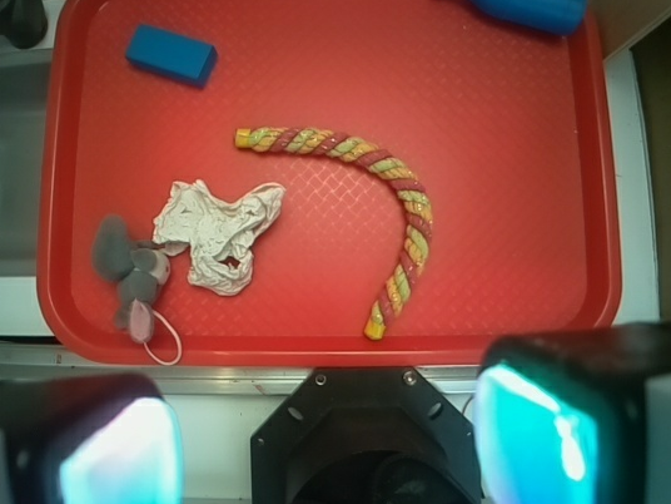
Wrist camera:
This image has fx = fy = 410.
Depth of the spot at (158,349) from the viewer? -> 27.1 cm.
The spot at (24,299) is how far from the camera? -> 29.2 cm.
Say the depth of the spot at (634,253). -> 29.5 cm.
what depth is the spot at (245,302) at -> 28.0 cm.
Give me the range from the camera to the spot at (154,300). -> 26.9 cm.
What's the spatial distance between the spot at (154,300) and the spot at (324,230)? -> 12.3 cm.
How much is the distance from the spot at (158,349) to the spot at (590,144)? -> 33.1 cm.
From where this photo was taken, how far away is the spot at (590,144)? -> 28.6 cm.
